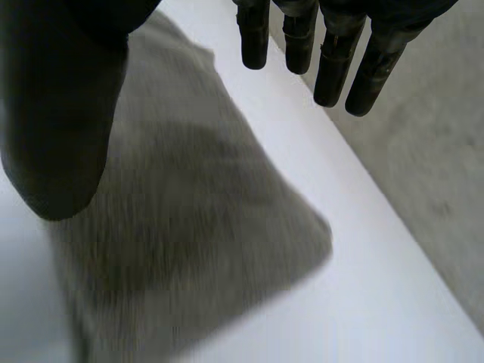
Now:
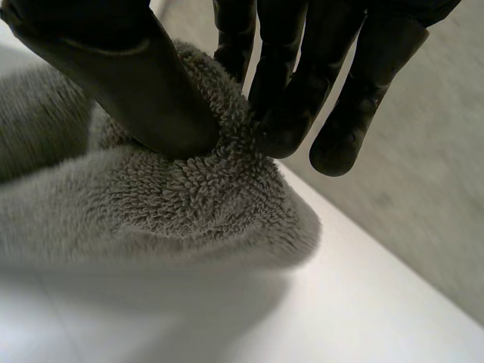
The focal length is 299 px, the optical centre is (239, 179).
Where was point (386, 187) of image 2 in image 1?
[451, 195]
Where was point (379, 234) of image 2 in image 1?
[423, 239]
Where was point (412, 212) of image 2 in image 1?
[470, 229]
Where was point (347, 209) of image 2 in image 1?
[398, 204]
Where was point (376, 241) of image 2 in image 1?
[417, 245]
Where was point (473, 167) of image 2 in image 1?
out of view
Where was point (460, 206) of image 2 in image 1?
out of view
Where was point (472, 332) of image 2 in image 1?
out of view
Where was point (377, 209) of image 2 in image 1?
[432, 214]
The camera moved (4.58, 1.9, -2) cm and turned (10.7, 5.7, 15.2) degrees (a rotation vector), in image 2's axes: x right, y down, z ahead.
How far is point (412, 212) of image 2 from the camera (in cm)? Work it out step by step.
Match in image 1: (470, 229)
Lens distortion: small
Corrected for the turn = (470, 229) rotated by (-10.7, -5.7, -15.2) degrees = (444, 225)
Shift in x = 444 − 412 = 32 px
Pixels from centre = 444 − 239 = 205 px
Depth = (focal length × move right − pixels from centre × move ahead) ÷ shift = (299 × 4.58 − 205 × (-2)) ÷ 32 = (1369.42 − (-410)) ÷ 32 = 1779.42 ÷ 32 = 55.6 cm
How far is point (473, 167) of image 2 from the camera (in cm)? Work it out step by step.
Match in image 1: out of view, so can't triangulate
Estimated depth ≈ 49.5 cm
